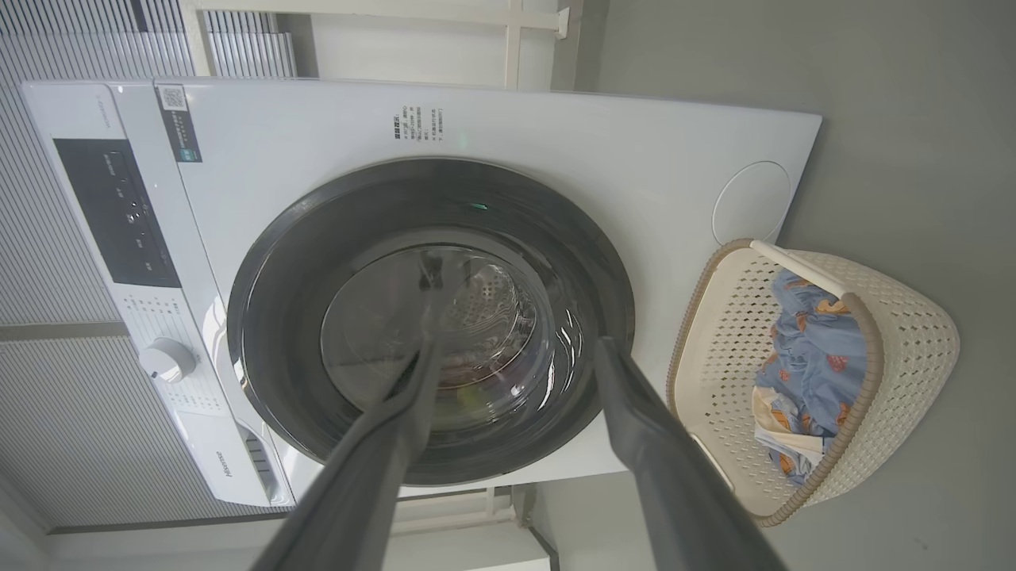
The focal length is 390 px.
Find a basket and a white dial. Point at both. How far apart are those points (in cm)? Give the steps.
Basket: at (911, 339), depth ~ 29.2 cm
White dial: at (167, 358), depth ~ 43.5 cm
Gap across the image ~ 70.1 cm
Depth gap = 43.5 - 29.2 = 14.3 cm
Straight-line distance = sqrt(gap across the image**2 + depth gap**2) = sqrt(70.1**2 + 14.3**2) = 71.5 cm
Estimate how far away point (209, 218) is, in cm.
38.2
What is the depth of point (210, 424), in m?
0.502
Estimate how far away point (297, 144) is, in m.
0.363
